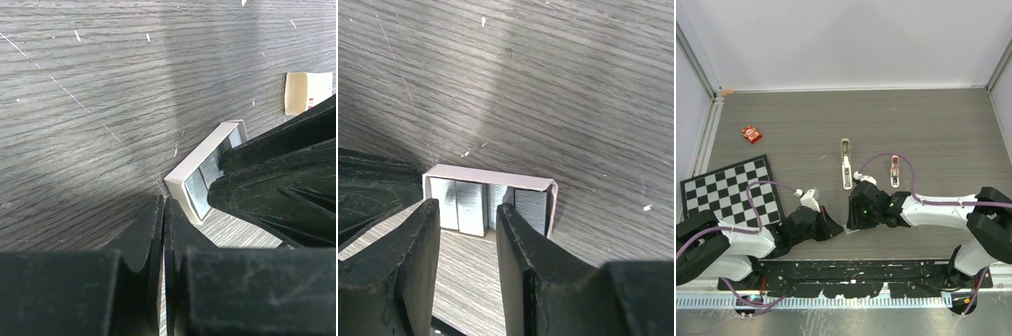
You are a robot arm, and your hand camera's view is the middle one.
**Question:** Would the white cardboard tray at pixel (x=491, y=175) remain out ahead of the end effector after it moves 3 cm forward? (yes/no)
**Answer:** No.

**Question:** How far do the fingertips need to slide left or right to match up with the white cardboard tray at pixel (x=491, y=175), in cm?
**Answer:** Right by 1.1 cm.

